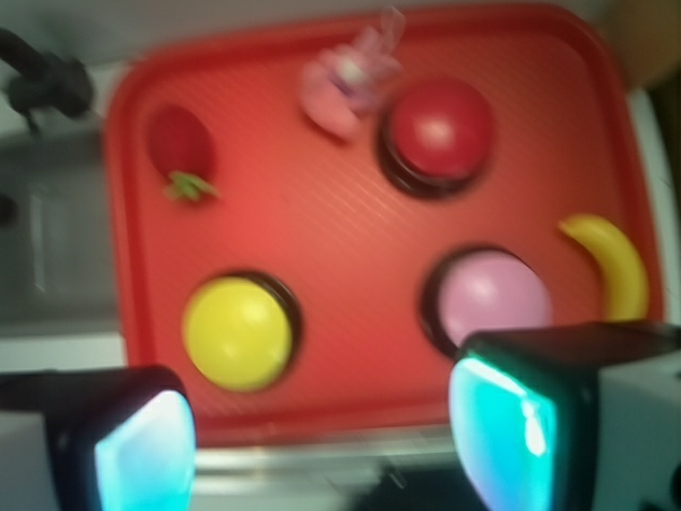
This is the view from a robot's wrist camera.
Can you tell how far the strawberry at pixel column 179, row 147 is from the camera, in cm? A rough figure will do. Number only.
24
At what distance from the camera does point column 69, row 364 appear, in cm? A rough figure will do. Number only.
27
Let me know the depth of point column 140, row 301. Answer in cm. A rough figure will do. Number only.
26
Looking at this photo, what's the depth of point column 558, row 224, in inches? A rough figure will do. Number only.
10
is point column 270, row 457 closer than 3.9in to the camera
No.
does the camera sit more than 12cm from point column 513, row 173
Yes.
